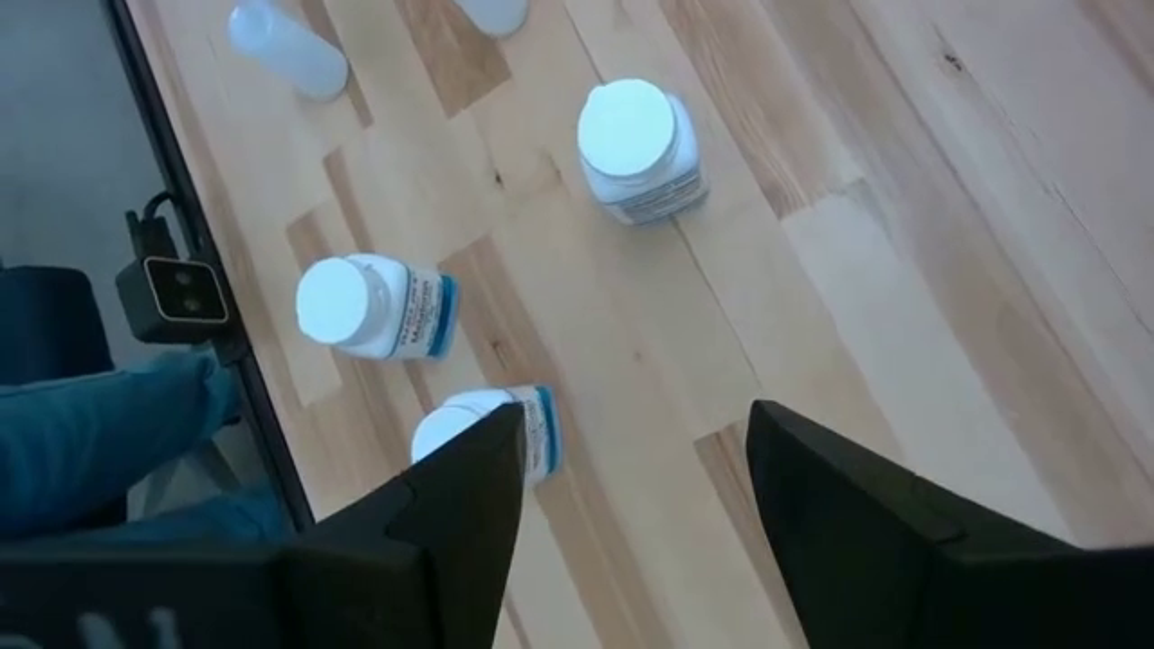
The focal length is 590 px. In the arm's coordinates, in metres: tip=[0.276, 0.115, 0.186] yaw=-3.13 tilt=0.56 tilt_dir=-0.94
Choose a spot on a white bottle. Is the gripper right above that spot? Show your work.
White bottle: at (635, 127)
Going straight down, the gripper lands at: (741, 401)
Error right in the image ≈ -0.030 m
Error up in the image ≈ 0.108 m
Image right, in the arm's axes = (cos(yaw), sin(yaw)) = (cos(-3.13), sin(-3.13)) = (-1.000, -0.012)
Image up, in the arm's axes = (-sin(yaw), cos(yaw)) = (0.012, -1.000)
Move = error right × image right + error up × image up = -0.030 × (-1.000, -0.012) + 0.108 × (0.012, -1.000) = (0.031, -0.108) m
Goal = tip + move = (0.276, 0.115) + (0.031, -0.108) = (0.307, 0.007) m
Length of the move = √(0.031² + (-0.108)²) = 0.112 m
Lined up (within 0.02 m)? 0.112 ≥ 0.02, so no
